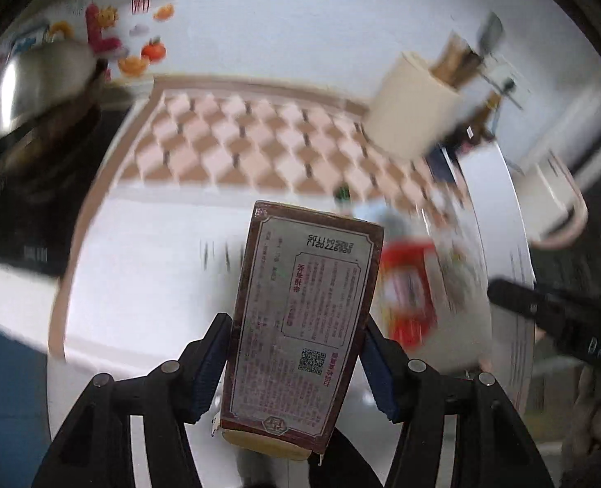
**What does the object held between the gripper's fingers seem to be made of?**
It seems to be made of thin printed cardboard.

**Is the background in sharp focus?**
No, it's blurry.

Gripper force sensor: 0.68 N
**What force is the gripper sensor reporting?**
0.68 N

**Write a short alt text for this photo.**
A black two-fingered gripper holds a printed box above a cluttered kitchen counter.

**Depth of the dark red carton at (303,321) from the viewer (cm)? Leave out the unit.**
10.2

